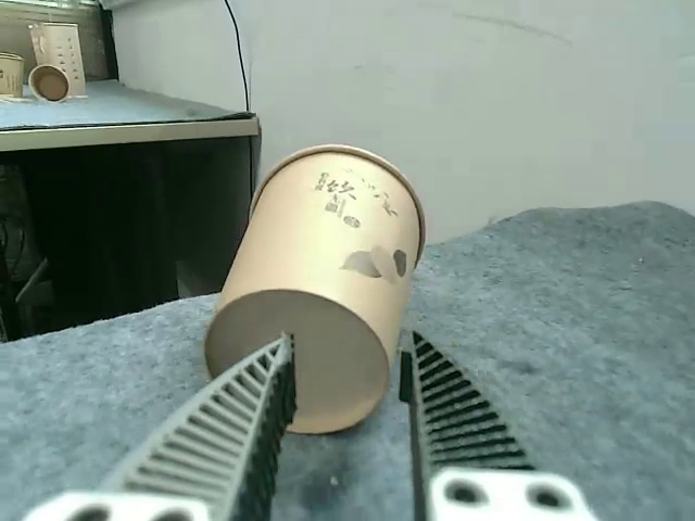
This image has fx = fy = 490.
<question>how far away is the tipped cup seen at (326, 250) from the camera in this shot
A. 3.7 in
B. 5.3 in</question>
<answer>B.</answer>
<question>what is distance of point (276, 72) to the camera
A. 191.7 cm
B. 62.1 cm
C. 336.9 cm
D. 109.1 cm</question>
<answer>B.</answer>
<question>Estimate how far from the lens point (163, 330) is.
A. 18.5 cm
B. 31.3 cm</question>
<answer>A.</answer>
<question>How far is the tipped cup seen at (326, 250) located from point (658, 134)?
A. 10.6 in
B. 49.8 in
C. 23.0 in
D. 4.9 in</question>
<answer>A.</answer>
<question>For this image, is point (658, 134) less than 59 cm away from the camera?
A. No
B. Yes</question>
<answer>B.</answer>
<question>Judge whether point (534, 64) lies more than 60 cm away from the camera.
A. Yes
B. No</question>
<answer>B.</answer>
